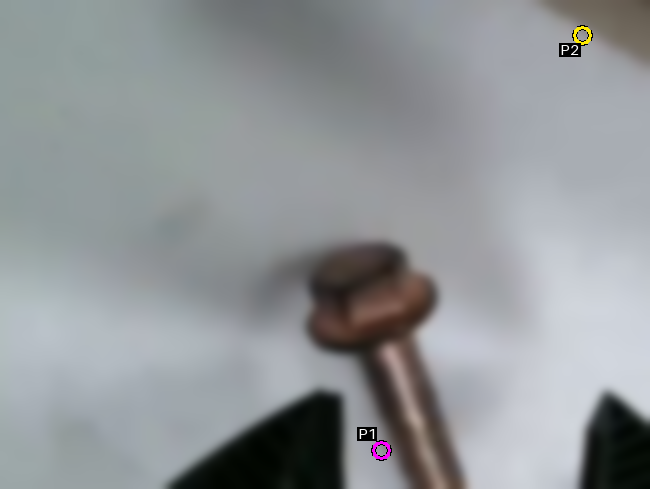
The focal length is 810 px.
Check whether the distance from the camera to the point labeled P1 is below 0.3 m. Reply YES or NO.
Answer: YES
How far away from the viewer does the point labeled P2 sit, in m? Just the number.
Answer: 0.126
